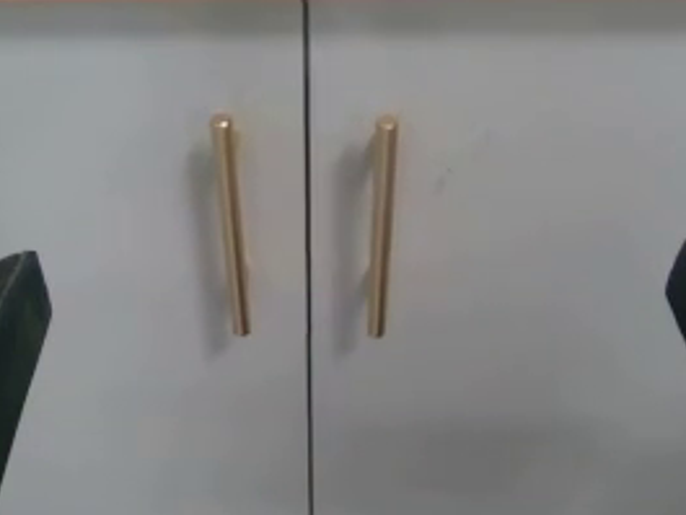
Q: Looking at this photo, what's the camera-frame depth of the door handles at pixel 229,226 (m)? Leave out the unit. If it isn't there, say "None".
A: 0.41
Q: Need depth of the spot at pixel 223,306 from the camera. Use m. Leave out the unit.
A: 0.49
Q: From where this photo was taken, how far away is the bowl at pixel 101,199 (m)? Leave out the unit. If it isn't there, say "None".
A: None
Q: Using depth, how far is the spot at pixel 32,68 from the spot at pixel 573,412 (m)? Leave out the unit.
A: 0.40
